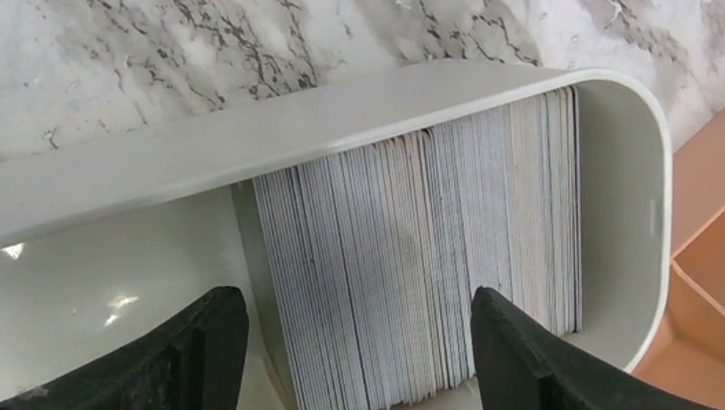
1. depth from camera for pixel 241,366
[centimetres] Just the number.
14.2
2. Need depth of pixel 340,39 from the camera. [centimetres] Just the number.
20.2
3. Give the 3D distance separating pixel 24,161 and pixel 102,171. [centimetres] Just the number.
4.5
4. I need to know if pixel 24,161 is closer than 29 cm to the camera. Write 1 for yes and 0 for no.
1
5. Assess if pixel 102,171 is at a larger distance from the camera than pixel 501,142. Write 1 for yes and 0 for no.
0
6. Estimate the true distance between pixel 409,317 and pixel 711,231. [centimetres] Just the number.
16.3
7. Which is farther out, pixel 711,231 or pixel 409,317?
pixel 711,231
